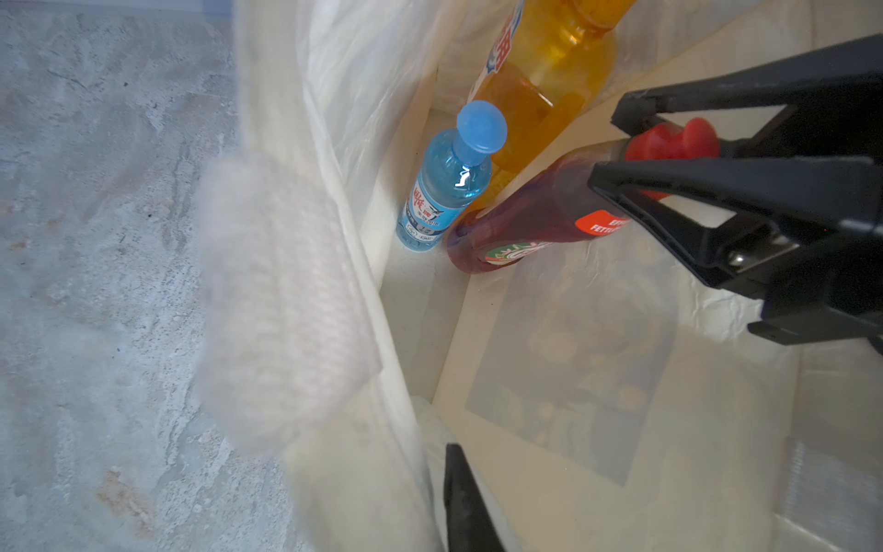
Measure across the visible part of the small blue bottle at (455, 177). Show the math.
True span ≈ 4.7 cm
Edges: (422, 164), (485, 190)
Apparent span = √((485 - 422)² + (190 - 164)²) = 68 px
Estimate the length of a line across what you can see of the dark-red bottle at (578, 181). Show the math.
True span ≈ 4.7 cm
Edges: (569, 152), (596, 237)
Apparent span = √((596 - 569)² + (237 - 152)²) = 89 px
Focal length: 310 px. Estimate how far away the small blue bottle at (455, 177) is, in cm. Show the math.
Depth = focal length · true span / apparent span = 310 · 4.7 / 68 = 21.4 cm
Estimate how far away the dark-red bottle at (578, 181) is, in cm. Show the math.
Depth = focal length · true span / apparent span = 310 · 4.7 / 89 = 16.4 cm
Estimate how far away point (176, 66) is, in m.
0.29
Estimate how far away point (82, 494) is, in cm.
22.9
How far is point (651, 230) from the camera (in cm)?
14.3
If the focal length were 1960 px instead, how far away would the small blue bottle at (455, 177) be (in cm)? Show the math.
Depth = focal length · true span / apparent span = 1960 · 4.7 / 68 = 135.5 cm
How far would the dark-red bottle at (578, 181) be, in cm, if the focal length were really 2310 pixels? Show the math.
Depth = focal length · true span / apparent span = 2310 · 4.7 / 89 = 122.0 cm
